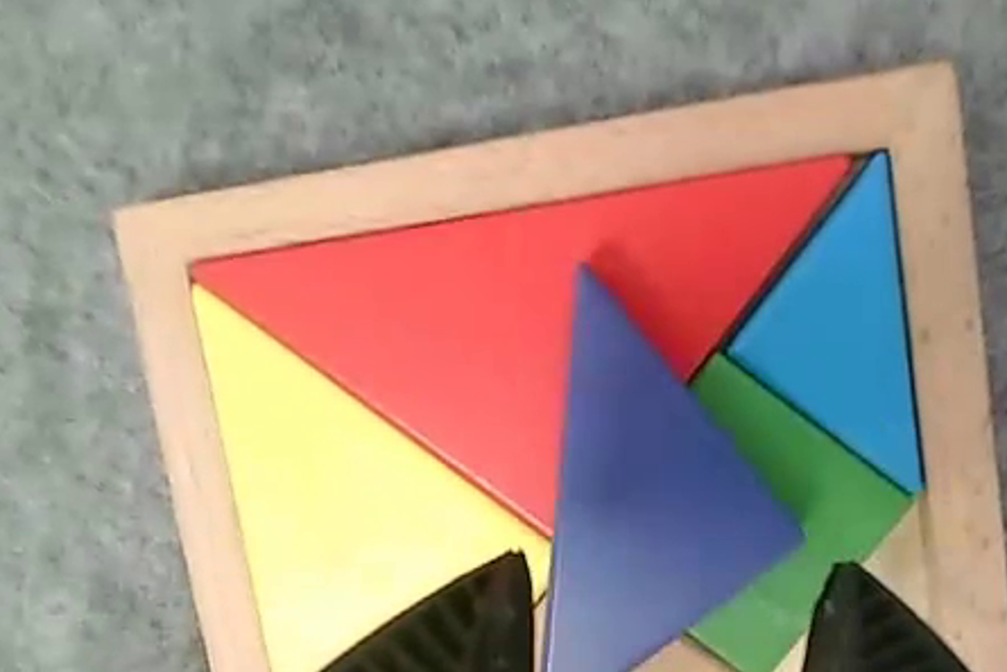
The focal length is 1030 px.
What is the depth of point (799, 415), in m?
0.15
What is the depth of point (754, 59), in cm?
14.7
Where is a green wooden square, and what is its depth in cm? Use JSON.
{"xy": [813, 528], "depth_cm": 15.5}
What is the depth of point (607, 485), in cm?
14.9
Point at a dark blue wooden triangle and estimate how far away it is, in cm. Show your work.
Location: (648, 498)
Edge pixels: (558, 499), (797, 520)
Size in the image = √((797 − 558)² + (520 − 499)²) = 240 px
Actual size ≈ 3.5 cm
Depth = focal length × actual size ÷ size in the image = 1030 × 3.5 ÷ 240 = 15.0 cm
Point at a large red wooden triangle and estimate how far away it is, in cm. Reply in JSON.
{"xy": [480, 317], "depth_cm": 15.4}
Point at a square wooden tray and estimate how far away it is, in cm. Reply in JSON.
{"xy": [548, 166], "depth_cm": 14.9}
